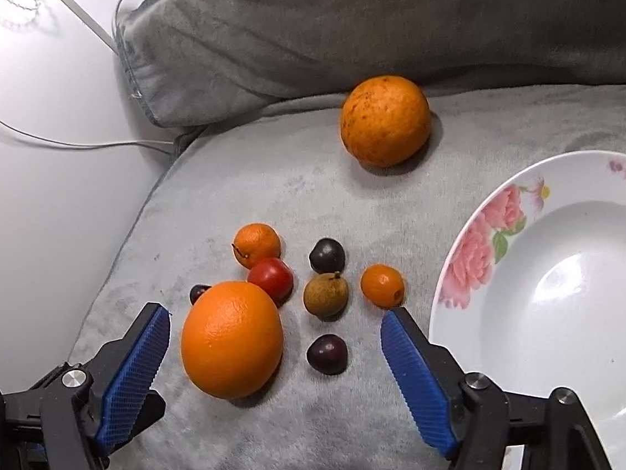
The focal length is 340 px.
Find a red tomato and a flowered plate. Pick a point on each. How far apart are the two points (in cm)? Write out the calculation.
Red tomato: pixel (271, 279), depth ≈ 23.2 cm
Flowered plate: pixel (465, 259), depth ≈ 15.1 cm
Difference in the image plane ≈ 9.9 cm
Depth difference = 23.2 − 15.1 = 8.1 cm
Total distance = √(difference in the image plane² + depth difference²) = √(9.9² + 8.1²) = 12.8 cm
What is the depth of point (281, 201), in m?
0.304
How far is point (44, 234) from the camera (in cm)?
37.3
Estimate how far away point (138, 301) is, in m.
0.344
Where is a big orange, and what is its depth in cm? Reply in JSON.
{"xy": [232, 340], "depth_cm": 18.2}
